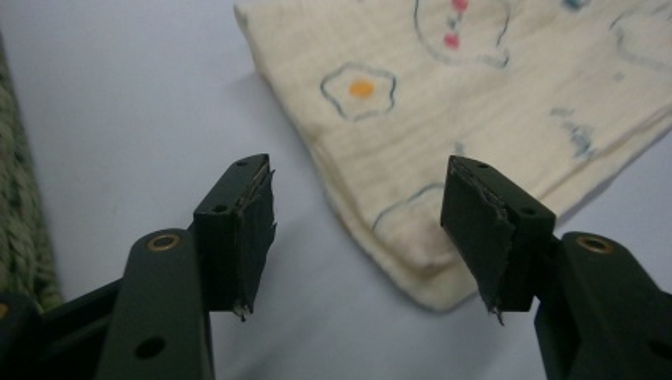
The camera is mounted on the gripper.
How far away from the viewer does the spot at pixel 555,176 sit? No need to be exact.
12 cm
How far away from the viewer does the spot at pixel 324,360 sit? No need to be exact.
10 cm
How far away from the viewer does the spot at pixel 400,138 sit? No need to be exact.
12 cm
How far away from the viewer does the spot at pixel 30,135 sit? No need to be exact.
14 cm
